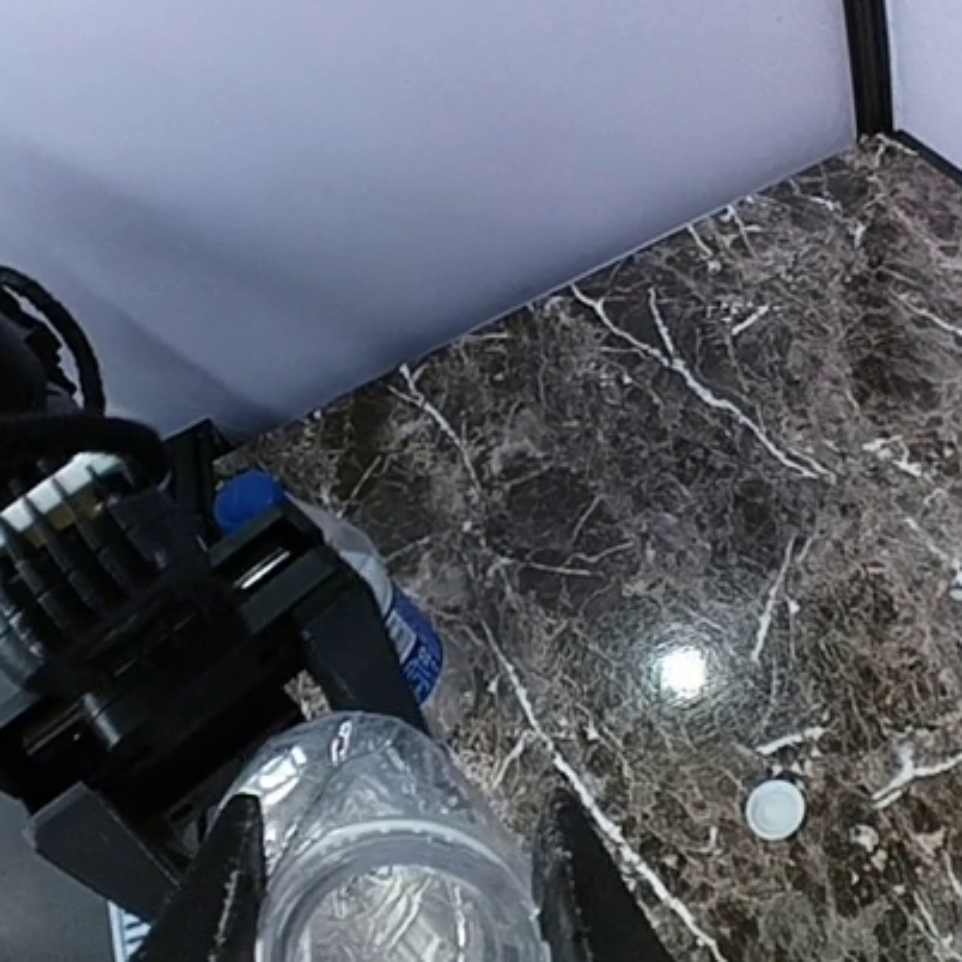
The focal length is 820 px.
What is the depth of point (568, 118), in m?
0.634
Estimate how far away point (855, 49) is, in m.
0.636
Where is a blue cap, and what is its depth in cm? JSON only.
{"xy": [240, 489], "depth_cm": 33.6}
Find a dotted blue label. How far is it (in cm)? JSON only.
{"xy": [427, 649], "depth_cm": 42.1}
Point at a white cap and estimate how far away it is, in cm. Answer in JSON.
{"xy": [778, 805], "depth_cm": 36.6}
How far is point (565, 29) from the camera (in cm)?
58.4
